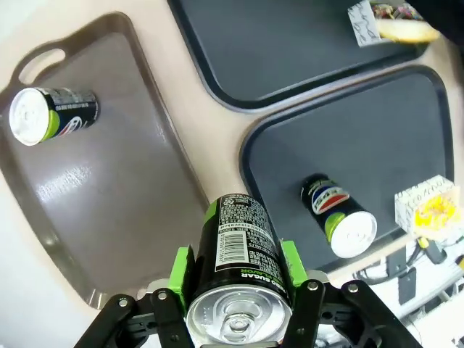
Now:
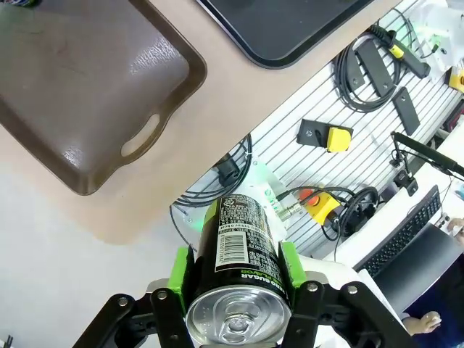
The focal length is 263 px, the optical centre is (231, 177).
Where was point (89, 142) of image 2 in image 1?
[110, 273]
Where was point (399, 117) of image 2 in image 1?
[398, 291]
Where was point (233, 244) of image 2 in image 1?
moved
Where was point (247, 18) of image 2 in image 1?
[296, 231]
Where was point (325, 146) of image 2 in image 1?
hidden
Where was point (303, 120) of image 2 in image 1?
hidden
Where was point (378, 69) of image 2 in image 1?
[398, 254]
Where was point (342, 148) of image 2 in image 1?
hidden
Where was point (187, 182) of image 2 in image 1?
hidden
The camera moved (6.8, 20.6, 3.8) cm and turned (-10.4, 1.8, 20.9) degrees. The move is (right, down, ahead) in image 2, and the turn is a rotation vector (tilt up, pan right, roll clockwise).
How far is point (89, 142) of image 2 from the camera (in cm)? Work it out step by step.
Match in image 1: (110, 273)
Lens distortion: too large to triangulate
Depth ≈ 36.7 cm
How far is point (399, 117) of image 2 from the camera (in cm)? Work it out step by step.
Match in image 1: (398, 291)
Lens distortion: too large to triangulate
Depth ≈ 65.4 cm
